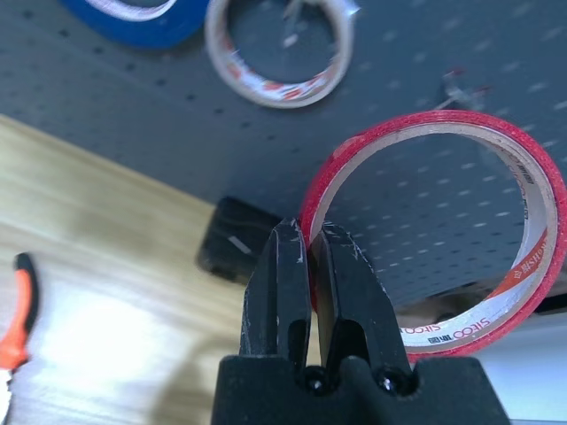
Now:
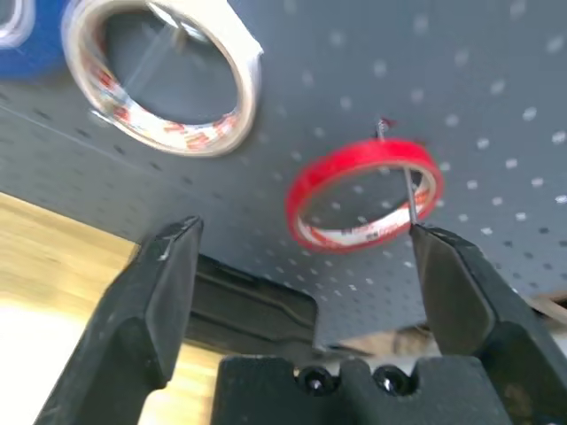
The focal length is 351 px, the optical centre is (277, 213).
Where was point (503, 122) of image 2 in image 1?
[559, 67]
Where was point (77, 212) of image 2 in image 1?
[168, 176]
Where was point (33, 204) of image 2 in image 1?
[130, 171]
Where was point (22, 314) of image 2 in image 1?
[130, 258]
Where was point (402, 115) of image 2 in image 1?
[468, 66]
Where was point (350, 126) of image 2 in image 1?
[421, 79]
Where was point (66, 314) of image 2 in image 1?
[163, 260]
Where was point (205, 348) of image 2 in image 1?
hidden
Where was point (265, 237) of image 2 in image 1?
hidden
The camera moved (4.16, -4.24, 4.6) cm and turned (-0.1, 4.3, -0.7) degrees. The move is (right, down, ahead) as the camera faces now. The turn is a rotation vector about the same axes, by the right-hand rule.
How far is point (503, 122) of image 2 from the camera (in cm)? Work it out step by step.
In image 1: (559, 67)
Lens distortion: small
With the camera's turn undone = (559, 67) rotated by (0.1, -4.3, 0.7) degrees = (520, 77)
Parallax in y = 77 - 122 = -45 px
Pixels from centre = 77 - 213 = -136 px
Depth = (focal length × move down - pixels from centre × move ahead) / parallax = (351 × (-4.24) - (-136) × 4.6) / (-45) = (-1488.24 - (-625.6)) / (-45) = -862.64 / (-45) = 19.2 cm
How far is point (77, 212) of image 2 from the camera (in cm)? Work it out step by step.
In image 1: (168, 176)
Lens distortion: small
With the camera's turn undone = (168, 176) rotated by (0.1, -4.3, 0.7) degrees = (139, 173)
Parallax in x = 139 - 77 = 62 px
Pixels from centre = 139 - 277 = -138 px
Depth = (focal length × move right - pixels from centre × move ahead) / parallax = (351 × 4.16 - (-138) × 4.6) / 62 = (1460.16 - (-634.8)) / 62 = 2094.96 / 62 = 33.8 cm
